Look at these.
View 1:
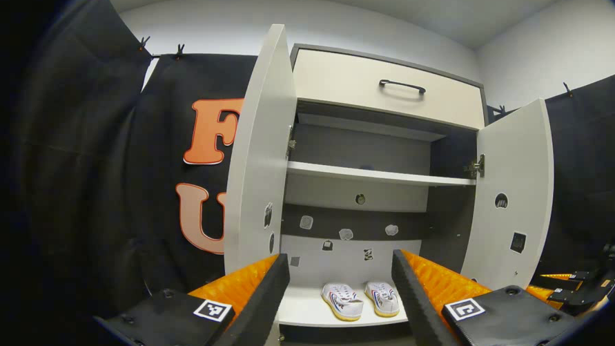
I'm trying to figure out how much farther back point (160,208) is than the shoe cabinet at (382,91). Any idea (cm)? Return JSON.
{"estimate_cm": 32.3}
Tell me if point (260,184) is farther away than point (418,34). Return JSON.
{"estimate": false}
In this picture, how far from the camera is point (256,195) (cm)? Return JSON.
{"estimate_cm": 23.4}
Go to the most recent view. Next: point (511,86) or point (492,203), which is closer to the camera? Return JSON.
{"estimate": "point (492,203)"}
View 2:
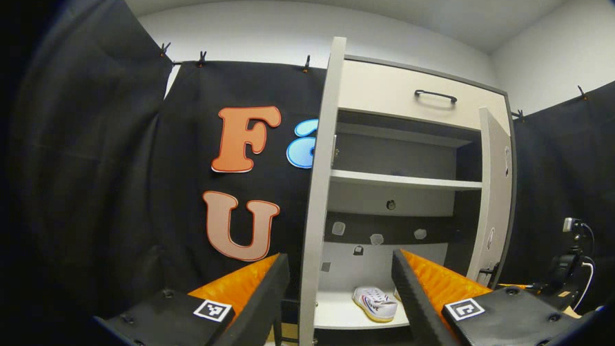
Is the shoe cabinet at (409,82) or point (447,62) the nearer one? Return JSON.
{"estimate": "shoe cabinet at (409,82)"}
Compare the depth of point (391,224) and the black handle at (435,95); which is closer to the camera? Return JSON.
{"estimate": "black handle at (435,95)"}
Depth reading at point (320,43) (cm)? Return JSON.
{"estimate_cm": 105.0}
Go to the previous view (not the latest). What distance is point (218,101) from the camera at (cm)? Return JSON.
{"estimate_cm": 75.1}
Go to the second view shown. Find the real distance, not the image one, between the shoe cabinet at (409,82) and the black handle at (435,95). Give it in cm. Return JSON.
{"estimate_cm": 6.9}
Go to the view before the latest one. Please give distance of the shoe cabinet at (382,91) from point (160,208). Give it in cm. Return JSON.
{"estimate_cm": 89.2}
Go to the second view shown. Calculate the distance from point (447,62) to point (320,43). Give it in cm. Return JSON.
{"estimate_cm": 89.6}
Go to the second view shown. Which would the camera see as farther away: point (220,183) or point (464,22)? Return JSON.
{"estimate": "point (464,22)"}
